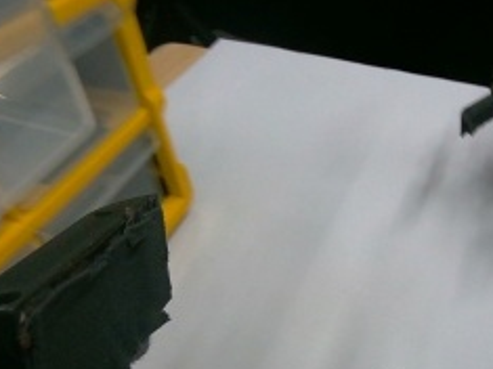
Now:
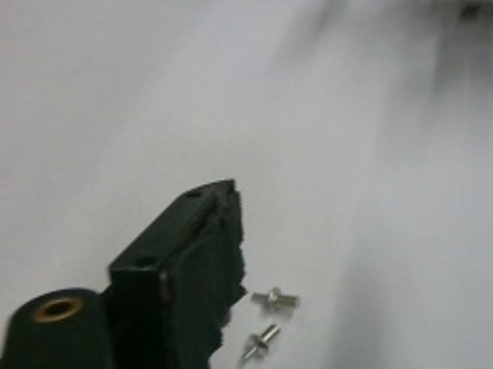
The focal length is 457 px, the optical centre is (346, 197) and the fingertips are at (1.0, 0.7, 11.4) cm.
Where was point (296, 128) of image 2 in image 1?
[407, 272]
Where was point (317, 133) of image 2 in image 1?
[420, 275]
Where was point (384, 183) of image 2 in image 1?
[461, 312]
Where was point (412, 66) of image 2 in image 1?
[484, 224]
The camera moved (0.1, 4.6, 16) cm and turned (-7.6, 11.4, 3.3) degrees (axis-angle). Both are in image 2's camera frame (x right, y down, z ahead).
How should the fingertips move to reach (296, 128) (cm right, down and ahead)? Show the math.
Same point in image 1: (407, 272)
Lens distortion: small
Corrected for the turn = (407, 272) rotated by (7.6, -11.4, -3.3) degrees = (318, 209)
Parallax in y = 209 - 128 = 81 px
Pixels from centre = 209 - 197 = 12 px
Depth = (focal length * move down - pixels from centre * move ahead) / parallax = (457 * 4.6 - 12 * 16) / 81 = (2102.2 - 192) / 81 = 1910.2 / 81 = 23.6 cm
Right of the camera = (x - centre x) * depth / focal length = (296 - 346) * 23.6 / 457 = -2.6 cm
Down from the camera = (y - centre y) * depth / focal length = (128 - 197) * 23.6 / 457 = -3.6 cm
From the fingertips = (right, down, depth) - fingertips = (-2.6, -3.6, 23.6) - (1.0, 0.7, 11.4) = (-3.6, -4.3, 12.2) cm
Between the fingers? no
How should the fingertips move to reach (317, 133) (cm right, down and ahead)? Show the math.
Same point in image 1: (420, 275)
Lens distortion: small
Corrected for the turn = (420, 275) rotated by (7.6, -11.4, -3.3) degrees = (330, 211)
Parallax in y = 211 - 133 = 78 px
Pixels from centre = 211 - 197 = 14 px
Depth = (focal length * move down - pixels from centre * move ahead) / parallax = (457 * 4.6 - 14 * 16) / 78 = (2102.2 - 224) / 78 = 1878.2 / 78 = 24.1 cm
Right of the camera = (x - centre x) * depth / focal length = (317 - 346) * 24.1 / 457 = -1.5 cm
Down from the camera = (y - centre y) * depth / focal length = (133 - 197) * 24.1 / 457 = -3.4 cm
From the fingertips = (right, down, depth) - fingertips = (-1.5, -3.4, 24.1) - (1.0, 0.7, 11.4) = (-2.5, -4.1, 12.7) cm
Between the fingers? no
